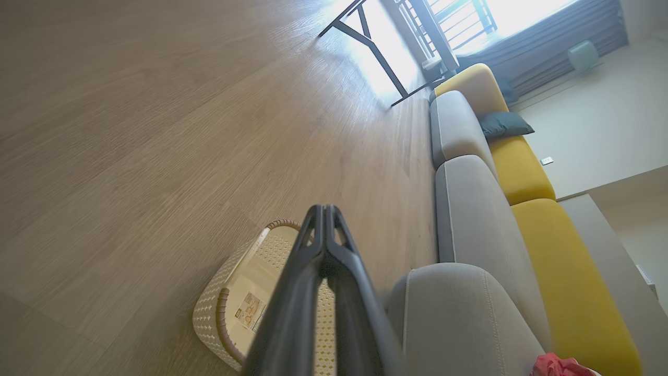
**which is deeper the point at 503,159 or the point at 417,259
A) the point at 417,259
B) the point at 503,159**
B

**The point at 456,97 and the point at 133,346: which one is nearer to the camera?
A) the point at 133,346
B) the point at 456,97**
A

**Depth order question: does the point at 526,160 come after the point at 487,43 going away from the camera?
A) Yes
B) No**
B

**What distance is the point at 411,333 from the camera at?
A) 0.22 meters
B) 0.66 meters
C) 0.38 meters**
B

**Tell me the distance between the point at 417,259 and the point at 503,159.
A) 4.48 meters
B) 2.70 meters
C) 7.43 meters
D) 1.63 meters**
D

**For the log: distance between the point at 487,43 and the point at 456,97?
A) 1.19 meters
B) 0.28 meters
C) 2.46 meters
D) 0.57 meters**
A

